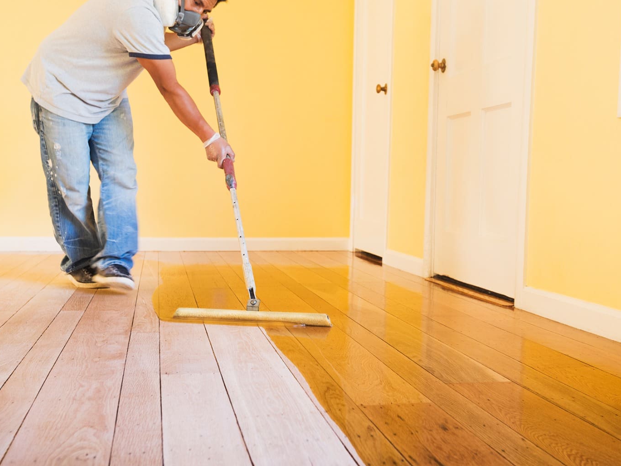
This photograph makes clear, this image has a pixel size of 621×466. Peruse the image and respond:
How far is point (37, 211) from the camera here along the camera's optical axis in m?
4.01

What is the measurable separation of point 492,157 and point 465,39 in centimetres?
62

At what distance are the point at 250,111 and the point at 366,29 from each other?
3.11 feet

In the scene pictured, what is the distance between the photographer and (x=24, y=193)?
400 centimetres

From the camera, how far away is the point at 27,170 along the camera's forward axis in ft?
13.1

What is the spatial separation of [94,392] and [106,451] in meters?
0.31

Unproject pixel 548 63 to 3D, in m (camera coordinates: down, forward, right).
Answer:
(-0.59, 2.19, 0.84)

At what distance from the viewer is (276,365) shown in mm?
1490

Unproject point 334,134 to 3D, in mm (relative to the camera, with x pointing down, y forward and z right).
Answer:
(-687, 4440, 172)

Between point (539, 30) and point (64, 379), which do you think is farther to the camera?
point (539, 30)

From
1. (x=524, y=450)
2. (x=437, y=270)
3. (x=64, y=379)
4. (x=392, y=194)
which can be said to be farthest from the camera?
(x=392, y=194)

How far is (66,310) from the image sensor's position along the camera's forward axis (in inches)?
84.2

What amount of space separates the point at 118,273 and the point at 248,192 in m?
1.91

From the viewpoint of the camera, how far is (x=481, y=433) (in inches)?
42.7

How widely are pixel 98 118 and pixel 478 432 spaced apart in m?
1.94

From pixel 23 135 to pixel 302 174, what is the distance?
5.76 ft

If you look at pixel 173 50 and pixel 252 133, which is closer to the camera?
pixel 173 50

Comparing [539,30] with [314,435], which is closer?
[314,435]

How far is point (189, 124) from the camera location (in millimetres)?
2164

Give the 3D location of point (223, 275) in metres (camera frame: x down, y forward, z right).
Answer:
(0.20, 3.05, -0.41)

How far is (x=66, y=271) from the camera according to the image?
262 cm

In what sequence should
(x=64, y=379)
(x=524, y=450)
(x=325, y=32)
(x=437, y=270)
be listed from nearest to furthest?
(x=524, y=450)
(x=64, y=379)
(x=437, y=270)
(x=325, y=32)

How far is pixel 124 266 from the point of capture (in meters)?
2.54
